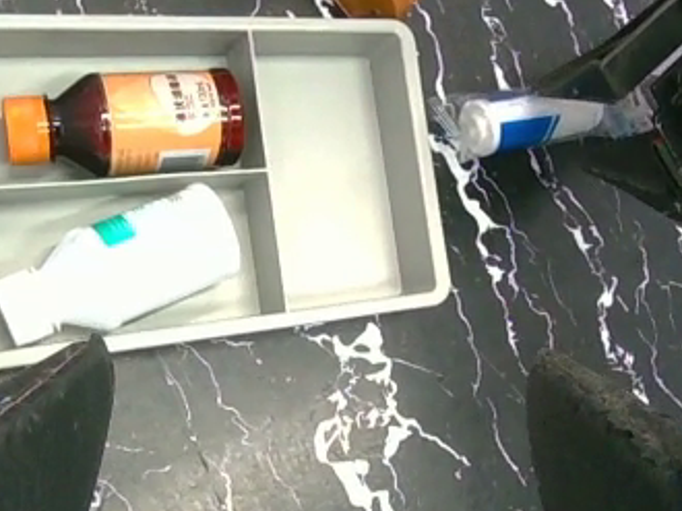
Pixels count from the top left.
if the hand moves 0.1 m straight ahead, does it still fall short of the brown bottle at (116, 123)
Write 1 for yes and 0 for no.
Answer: 1
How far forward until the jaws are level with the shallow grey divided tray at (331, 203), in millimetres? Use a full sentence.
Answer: For the fingertips to be even with the shallow grey divided tray at (331, 203), the arm must advance 210 mm.
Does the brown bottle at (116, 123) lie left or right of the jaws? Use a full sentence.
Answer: To line up with the brown bottle at (116, 123), the gripper must shift left.
